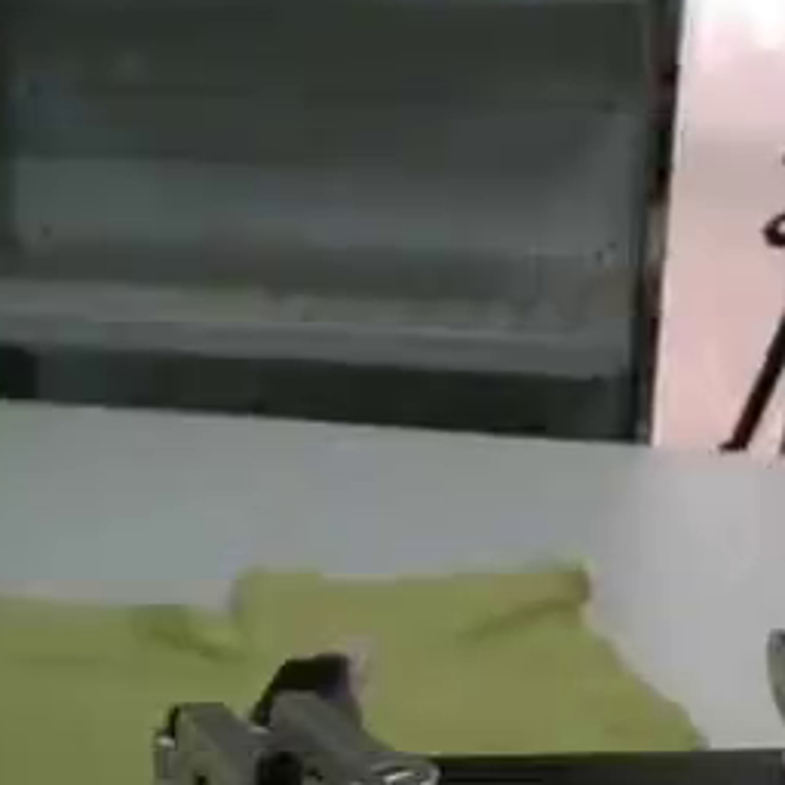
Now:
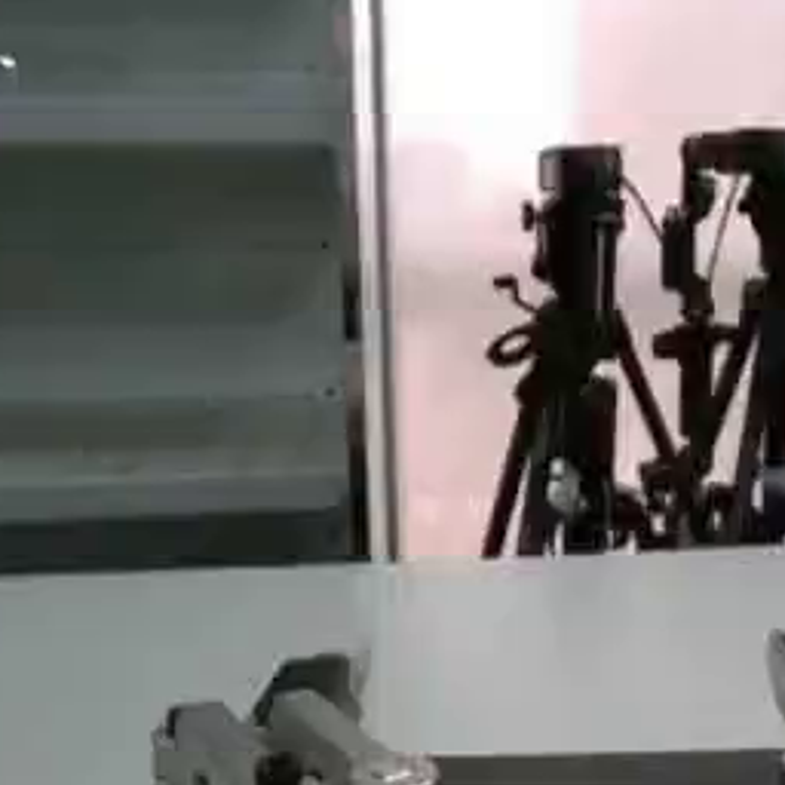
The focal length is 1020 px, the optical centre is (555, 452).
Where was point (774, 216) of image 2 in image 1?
out of view
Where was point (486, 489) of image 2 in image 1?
[742, 369]
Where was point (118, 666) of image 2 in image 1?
[472, 523]
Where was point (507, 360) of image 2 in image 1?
[784, 240]
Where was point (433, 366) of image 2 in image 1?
[704, 240]
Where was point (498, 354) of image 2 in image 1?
[774, 233]
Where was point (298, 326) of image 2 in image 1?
[581, 189]
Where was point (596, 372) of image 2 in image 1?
out of view
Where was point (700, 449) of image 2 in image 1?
out of view
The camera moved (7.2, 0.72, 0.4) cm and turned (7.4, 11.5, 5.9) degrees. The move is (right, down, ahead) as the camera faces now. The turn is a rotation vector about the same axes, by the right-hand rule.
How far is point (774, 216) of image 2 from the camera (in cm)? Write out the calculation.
In image 1: out of view, so can't triangulate
Depth by eye ≈ 121.6 cm
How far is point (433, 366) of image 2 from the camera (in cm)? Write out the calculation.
In image 1: (704, 240)
Lens distortion: small
Without the rotation = (704, 240) rotated by (-7.4, -11.5, -5.9) degrees = (482, 372)
Shift in x = 482 − 433 = 49 px
Pixels from centre = 482 − 555 = -73 px
Depth = (focal length × move right − pixels from centre × move ahead) ÷ shift = (1020 × 7.2 − (-73) × 0.4) ÷ 49 = (7344 − (-29.2)) ÷ 49 = 7373.2 ÷ 49 = 150.5 cm
